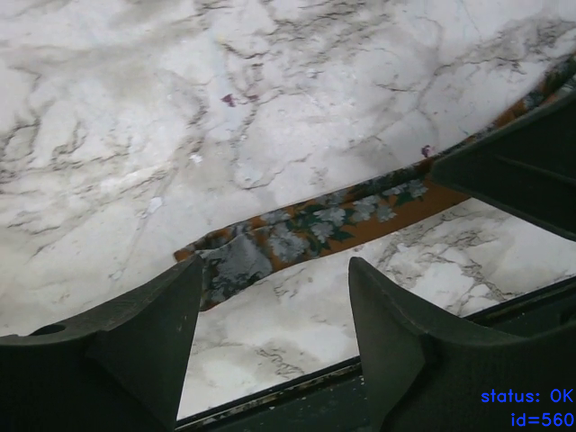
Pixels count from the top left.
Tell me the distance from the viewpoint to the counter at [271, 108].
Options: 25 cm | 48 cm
25 cm
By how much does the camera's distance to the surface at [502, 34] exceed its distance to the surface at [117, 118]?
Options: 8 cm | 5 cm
5 cm
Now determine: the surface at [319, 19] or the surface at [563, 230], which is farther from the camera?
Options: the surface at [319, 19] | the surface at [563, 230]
the surface at [319, 19]
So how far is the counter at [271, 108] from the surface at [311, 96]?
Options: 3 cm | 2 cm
3 cm
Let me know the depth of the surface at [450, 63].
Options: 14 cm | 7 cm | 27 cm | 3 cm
27 cm
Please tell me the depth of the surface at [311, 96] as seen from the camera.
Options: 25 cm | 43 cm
25 cm
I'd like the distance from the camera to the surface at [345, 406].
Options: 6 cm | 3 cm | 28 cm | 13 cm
28 cm
